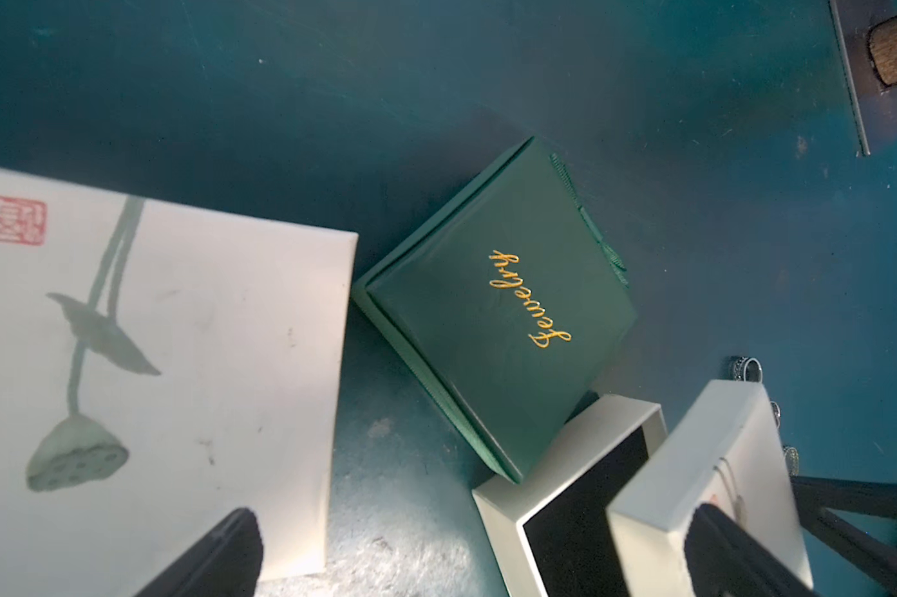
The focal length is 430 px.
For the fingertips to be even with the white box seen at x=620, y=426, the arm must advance 69 mm.
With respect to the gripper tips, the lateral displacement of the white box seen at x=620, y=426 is 61 mm right.
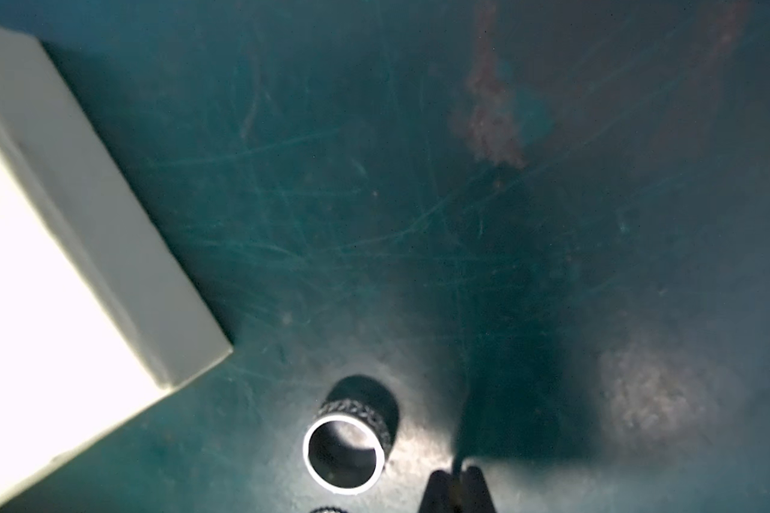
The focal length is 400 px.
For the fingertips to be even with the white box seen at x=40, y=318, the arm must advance 12 mm.
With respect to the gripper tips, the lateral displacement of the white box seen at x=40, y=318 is 93 mm left.
